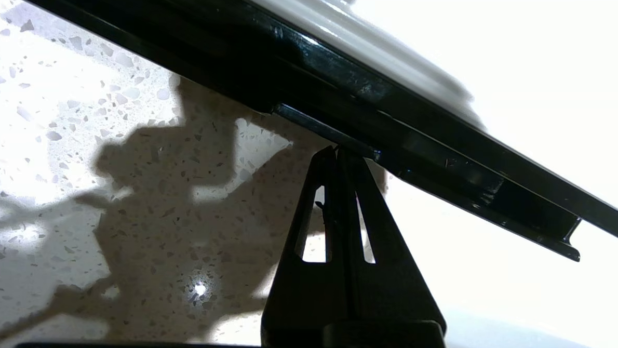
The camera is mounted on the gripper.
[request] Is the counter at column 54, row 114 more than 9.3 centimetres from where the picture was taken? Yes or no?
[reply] Yes.
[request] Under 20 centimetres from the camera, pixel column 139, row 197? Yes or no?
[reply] Yes.
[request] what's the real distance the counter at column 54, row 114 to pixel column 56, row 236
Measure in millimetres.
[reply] 53 millimetres.
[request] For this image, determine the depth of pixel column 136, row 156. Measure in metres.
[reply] 0.143 metres.
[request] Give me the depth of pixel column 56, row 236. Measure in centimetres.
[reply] 14.6 centimetres.
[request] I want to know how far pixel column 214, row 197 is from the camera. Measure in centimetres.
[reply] 15.5 centimetres.
